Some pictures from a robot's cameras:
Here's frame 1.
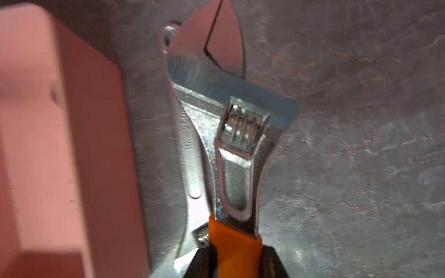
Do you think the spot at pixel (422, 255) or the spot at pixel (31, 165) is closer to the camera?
the spot at pixel (422, 255)
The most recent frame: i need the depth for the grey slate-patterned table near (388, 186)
19.4cm
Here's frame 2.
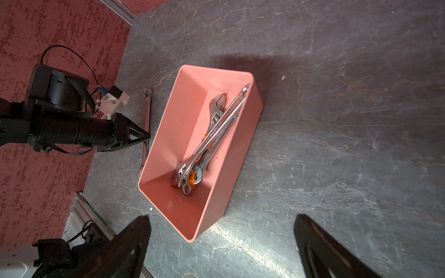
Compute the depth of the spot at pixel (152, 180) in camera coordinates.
31.2cm
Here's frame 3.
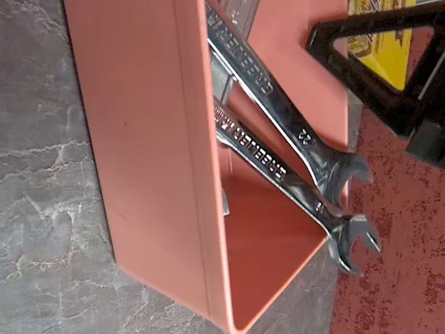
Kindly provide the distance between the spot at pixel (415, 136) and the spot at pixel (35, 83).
20.0cm
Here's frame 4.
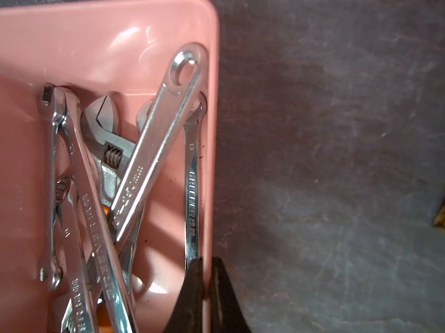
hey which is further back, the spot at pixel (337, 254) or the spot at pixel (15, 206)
the spot at pixel (337, 254)
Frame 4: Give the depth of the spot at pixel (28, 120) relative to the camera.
13.3cm
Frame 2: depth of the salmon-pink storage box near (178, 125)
32.6cm
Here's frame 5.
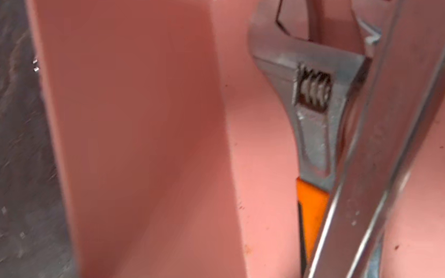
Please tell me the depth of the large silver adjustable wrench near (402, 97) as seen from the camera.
9.3cm
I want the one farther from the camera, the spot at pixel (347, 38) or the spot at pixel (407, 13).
the spot at pixel (347, 38)
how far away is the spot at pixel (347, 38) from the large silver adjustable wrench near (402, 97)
6.9cm
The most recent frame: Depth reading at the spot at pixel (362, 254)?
11.4cm
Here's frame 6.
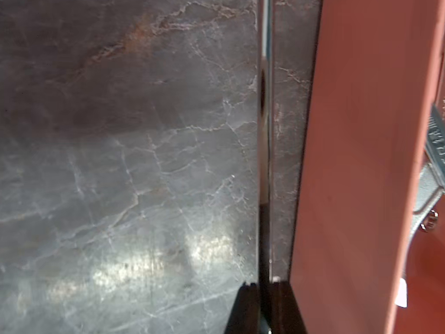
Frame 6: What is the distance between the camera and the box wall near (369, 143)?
12.3cm
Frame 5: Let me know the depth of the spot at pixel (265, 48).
16.3cm
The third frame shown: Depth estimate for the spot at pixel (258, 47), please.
29.6cm
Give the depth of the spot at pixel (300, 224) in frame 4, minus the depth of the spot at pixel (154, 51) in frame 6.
2.3cm
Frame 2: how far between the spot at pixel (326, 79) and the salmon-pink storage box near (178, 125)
27.2cm
